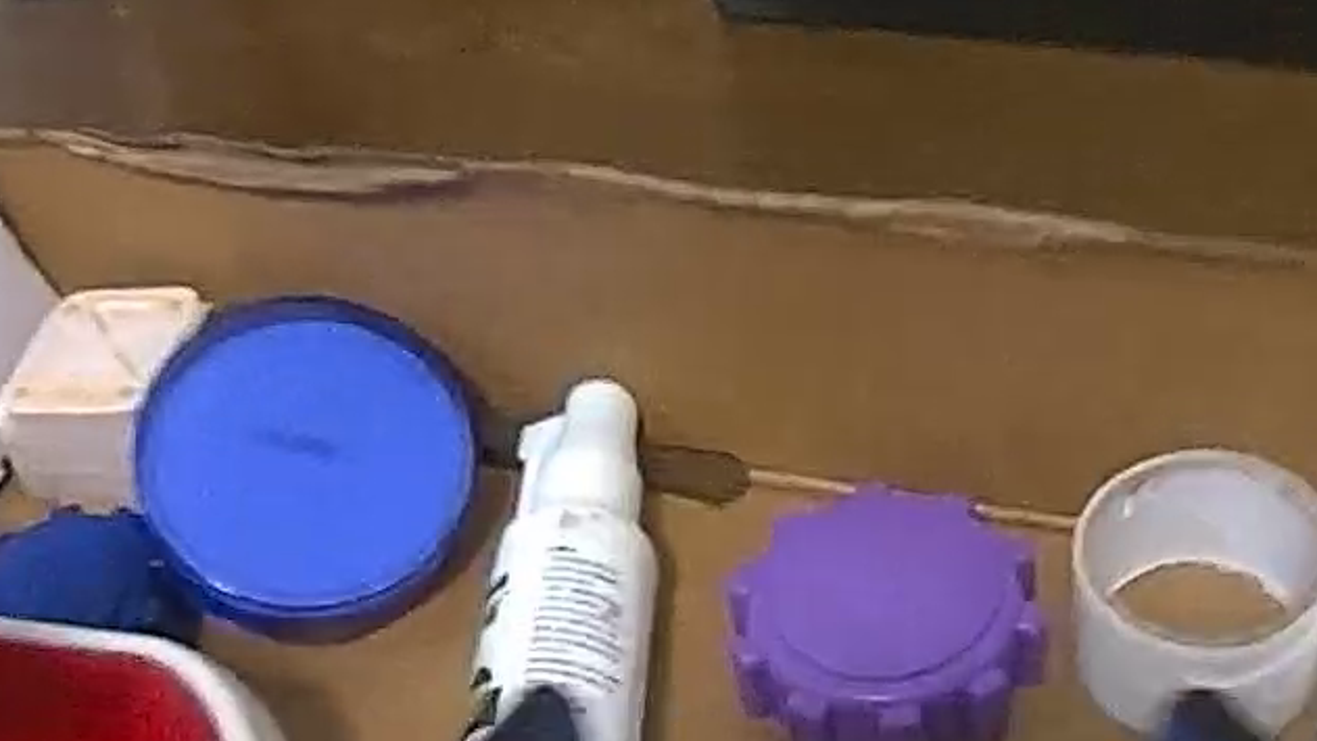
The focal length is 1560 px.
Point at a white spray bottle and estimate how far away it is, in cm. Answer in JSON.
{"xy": [581, 583], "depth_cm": 25.1}
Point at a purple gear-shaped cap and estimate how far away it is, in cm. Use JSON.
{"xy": [883, 625], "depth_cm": 25.2}
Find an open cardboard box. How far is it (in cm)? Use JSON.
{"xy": [706, 270], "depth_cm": 27.0}
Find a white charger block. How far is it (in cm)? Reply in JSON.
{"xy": [94, 385], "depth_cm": 28.8}
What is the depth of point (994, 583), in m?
0.257
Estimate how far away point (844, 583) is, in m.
0.259
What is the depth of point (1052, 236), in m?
0.245
